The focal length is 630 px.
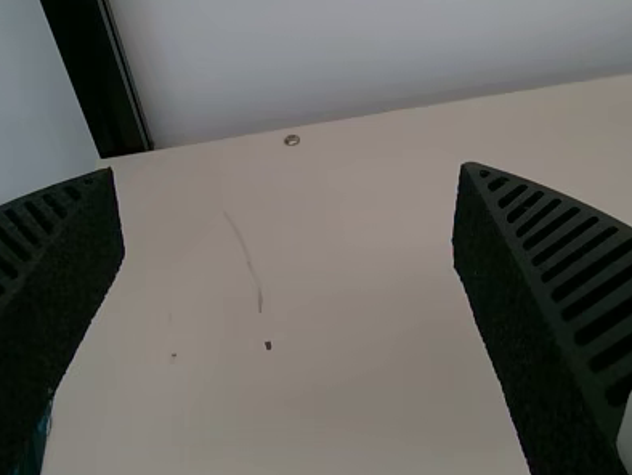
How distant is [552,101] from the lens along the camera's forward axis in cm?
54.6

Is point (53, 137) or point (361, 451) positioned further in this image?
point (53, 137)

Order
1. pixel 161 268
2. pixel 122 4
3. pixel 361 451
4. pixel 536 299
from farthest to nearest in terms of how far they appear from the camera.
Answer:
1. pixel 122 4
2. pixel 161 268
3. pixel 361 451
4. pixel 536 299

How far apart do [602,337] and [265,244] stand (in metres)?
0.376

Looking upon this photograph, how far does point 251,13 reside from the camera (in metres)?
0.517

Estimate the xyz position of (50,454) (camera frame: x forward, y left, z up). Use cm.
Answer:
(35.9, 14.6, -11.9)

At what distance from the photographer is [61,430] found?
36.8 cm

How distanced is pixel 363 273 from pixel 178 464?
0.536 feet

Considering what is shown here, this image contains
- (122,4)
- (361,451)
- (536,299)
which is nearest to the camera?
(536,299)

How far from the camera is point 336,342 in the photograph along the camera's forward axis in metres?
0.393

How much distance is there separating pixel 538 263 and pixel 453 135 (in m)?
0.439

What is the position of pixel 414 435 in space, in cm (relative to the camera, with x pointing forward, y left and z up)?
(34.8, -5.3, -10.6)

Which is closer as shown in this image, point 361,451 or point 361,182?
point 361,451

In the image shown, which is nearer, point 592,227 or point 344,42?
point 592,227

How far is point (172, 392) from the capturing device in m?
0.378

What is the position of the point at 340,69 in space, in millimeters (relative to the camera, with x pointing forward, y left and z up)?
(565, -23, 155)

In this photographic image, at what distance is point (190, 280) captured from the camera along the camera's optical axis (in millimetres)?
437

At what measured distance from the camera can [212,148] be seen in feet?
1.770

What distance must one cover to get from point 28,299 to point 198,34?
46.3 centimetres

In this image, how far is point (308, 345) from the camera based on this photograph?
1.287ft

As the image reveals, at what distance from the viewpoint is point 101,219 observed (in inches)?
5.02

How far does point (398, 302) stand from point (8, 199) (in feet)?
1.372

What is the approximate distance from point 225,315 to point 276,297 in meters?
0.035
